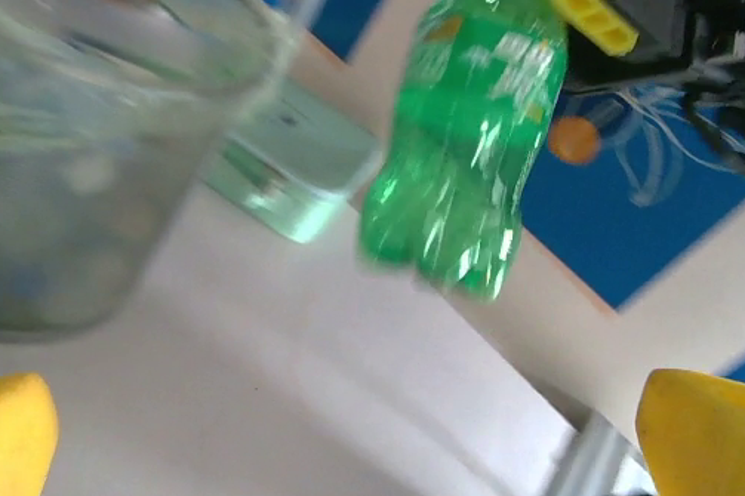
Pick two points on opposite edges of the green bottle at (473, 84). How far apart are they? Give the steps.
Actual size ≈ 5.7 cm
Edges: (407, 65), (553, 109)
Apparent size = √((553 − 407)² + (109 − 65)²) = 152 px
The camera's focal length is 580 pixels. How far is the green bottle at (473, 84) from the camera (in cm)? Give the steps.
Distance from the camera = focal length × actual size / apparent size = 580 × 5.7 / 152 = 21.8 cm
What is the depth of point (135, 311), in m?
0.549
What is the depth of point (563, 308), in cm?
78.7
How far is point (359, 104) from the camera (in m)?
0.920
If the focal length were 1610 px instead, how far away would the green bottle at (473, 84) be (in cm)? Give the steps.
Distance from the camera = focal length × actual size / apparent size = 1610 × 5.7 / 152 = 60.4 cm
